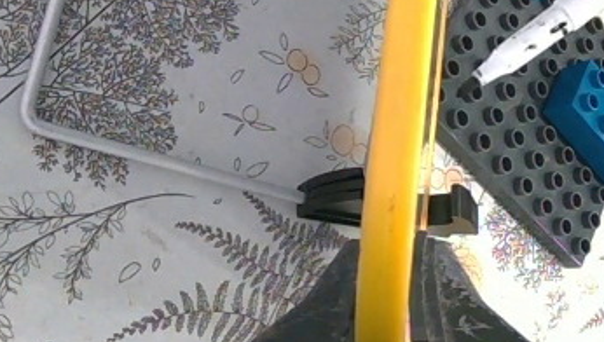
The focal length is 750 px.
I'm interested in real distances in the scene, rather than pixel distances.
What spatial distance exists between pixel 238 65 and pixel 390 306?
0.201 m

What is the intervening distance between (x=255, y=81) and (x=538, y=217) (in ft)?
0.497

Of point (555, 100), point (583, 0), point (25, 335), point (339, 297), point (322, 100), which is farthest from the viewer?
point (555, 100)

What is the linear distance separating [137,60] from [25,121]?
1.67 inches

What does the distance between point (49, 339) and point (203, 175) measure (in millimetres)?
72

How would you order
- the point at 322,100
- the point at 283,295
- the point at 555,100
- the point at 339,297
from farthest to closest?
the point at 555,100 → the point at 322,100 → the point at 283,295 → the point at 339,297

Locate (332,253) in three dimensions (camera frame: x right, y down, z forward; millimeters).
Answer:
(13, 32, 296)

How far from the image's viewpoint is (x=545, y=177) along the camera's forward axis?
350 millimetres

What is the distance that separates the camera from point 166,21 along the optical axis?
274 mm

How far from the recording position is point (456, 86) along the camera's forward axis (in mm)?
330

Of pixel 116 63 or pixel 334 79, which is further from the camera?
pixel 334 79

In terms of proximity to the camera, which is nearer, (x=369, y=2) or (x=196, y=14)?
(x=196, y=14)

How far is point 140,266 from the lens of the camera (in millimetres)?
257

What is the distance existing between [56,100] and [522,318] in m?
0.223

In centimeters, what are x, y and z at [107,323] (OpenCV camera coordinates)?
(-6.0, 4.8, 25.0)

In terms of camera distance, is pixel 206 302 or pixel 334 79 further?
pixel 334 79

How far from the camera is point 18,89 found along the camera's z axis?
9.70 inches

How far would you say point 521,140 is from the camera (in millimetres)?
345

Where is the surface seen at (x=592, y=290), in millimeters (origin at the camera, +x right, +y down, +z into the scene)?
(150, 62, 372)

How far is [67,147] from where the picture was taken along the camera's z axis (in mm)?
251

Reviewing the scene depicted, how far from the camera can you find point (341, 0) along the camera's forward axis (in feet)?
1.034

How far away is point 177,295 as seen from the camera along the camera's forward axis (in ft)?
0.860
